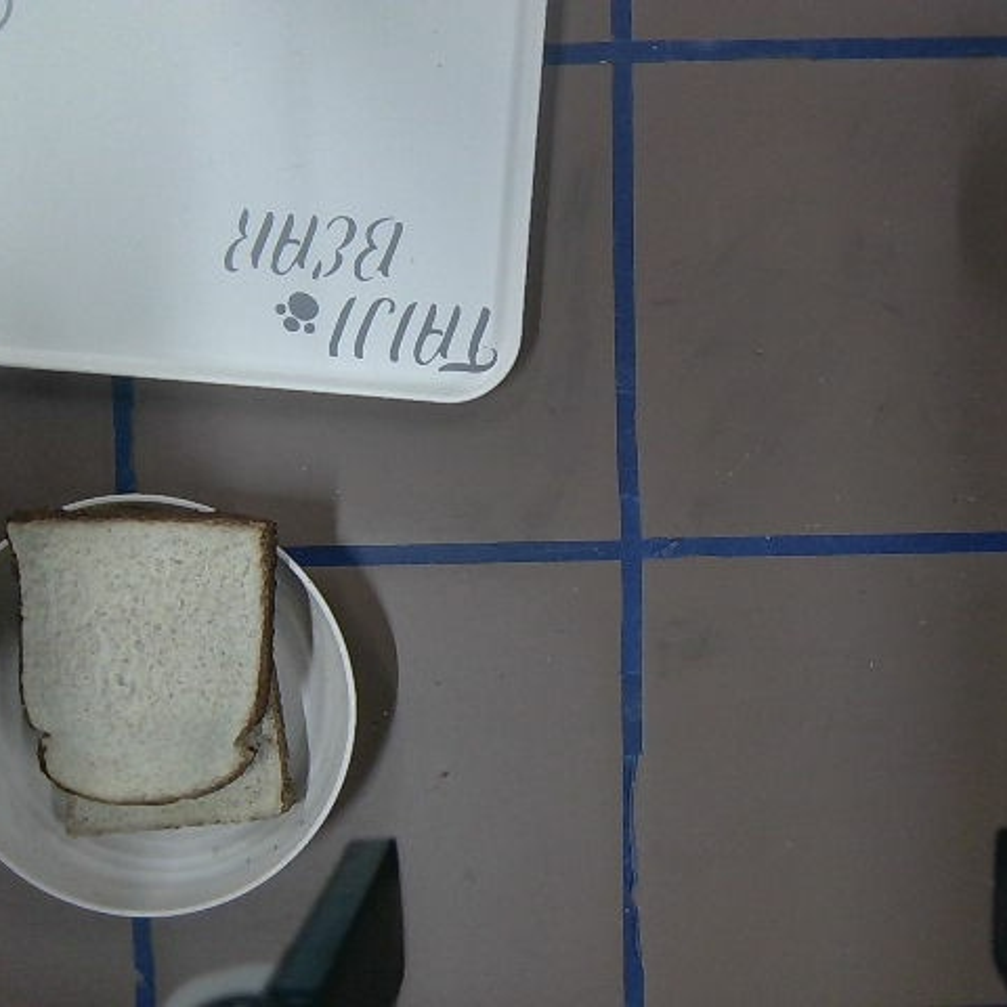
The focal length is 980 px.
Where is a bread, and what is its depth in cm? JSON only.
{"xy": [145, 634], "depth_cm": 43.5}
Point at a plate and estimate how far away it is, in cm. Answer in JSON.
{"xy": [168, 871], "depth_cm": 47.5}
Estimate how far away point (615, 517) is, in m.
0.475
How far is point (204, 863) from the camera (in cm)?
47.5
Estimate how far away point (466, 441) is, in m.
0.474
